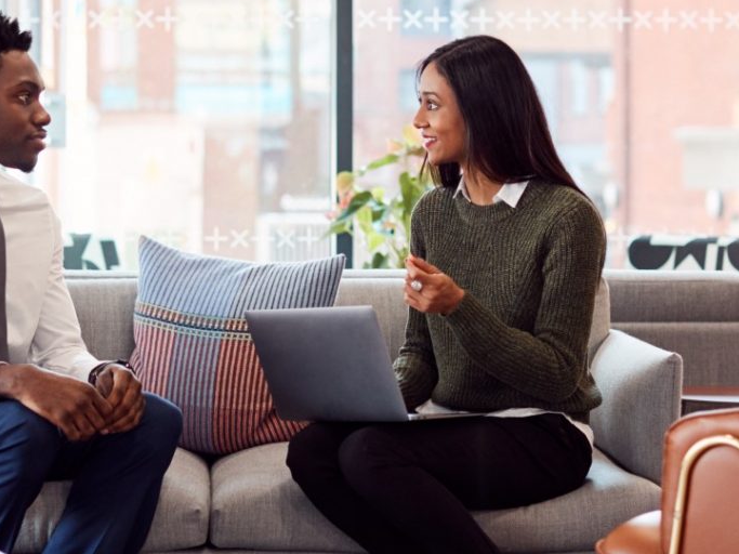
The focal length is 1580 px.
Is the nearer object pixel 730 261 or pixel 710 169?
pixel 730 261

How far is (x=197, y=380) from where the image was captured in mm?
3210

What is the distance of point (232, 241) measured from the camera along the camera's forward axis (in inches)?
243

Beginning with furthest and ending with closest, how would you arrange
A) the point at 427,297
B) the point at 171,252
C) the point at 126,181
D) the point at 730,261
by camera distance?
the point at 126,181
the point at 730,261
the point at 171,252
the point at 427,297

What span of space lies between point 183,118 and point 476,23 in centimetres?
121

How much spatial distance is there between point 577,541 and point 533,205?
62 centimetres

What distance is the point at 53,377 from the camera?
106 inches

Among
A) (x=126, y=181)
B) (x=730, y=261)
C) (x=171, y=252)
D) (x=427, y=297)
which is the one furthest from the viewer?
(x=126, y=181)

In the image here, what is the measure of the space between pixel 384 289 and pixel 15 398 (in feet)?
3.56

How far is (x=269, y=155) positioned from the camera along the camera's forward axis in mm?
6179

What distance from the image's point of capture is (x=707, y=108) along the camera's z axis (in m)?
6.33

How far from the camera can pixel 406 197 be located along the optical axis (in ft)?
15.4

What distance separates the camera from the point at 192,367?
127 inches

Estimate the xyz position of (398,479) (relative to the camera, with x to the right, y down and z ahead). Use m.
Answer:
(0.05, 0.35, 2.70)

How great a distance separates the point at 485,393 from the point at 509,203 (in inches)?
14.2

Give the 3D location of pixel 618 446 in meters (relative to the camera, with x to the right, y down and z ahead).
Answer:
(0.49, 0.33, 3.13)

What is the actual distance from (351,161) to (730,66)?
154 centimetres

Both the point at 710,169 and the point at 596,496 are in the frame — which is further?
the point at 710,169

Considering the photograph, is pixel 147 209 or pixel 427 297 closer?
pixel 427 297

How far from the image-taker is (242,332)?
323 cm

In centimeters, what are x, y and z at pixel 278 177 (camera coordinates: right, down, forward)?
(-36, -39, 618)

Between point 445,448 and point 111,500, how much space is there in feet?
1.95

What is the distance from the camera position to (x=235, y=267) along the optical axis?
336cm
